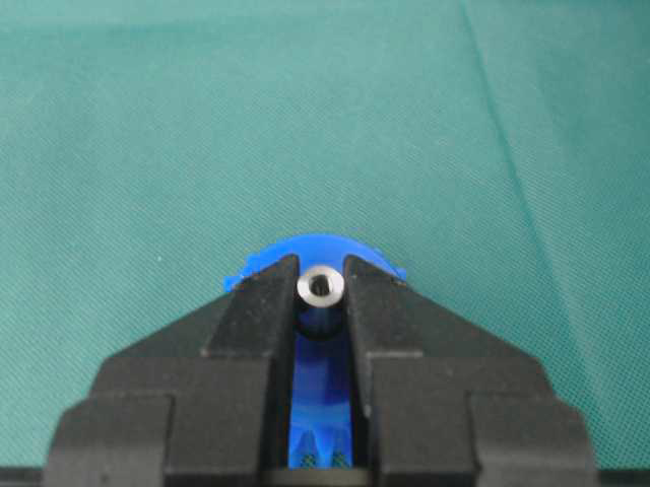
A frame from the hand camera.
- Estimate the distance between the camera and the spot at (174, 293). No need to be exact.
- Close to 219mm.
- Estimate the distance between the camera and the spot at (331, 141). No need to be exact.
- Close to 250mm.
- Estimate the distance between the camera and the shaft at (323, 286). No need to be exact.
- Close to 147mm.
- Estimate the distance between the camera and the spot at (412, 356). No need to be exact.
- Close to 97mm.
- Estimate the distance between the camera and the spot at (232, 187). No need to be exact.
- Close to 240mm.
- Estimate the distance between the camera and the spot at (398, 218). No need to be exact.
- Close to 234mm.
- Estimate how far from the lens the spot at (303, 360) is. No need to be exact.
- Approximately 159mm.
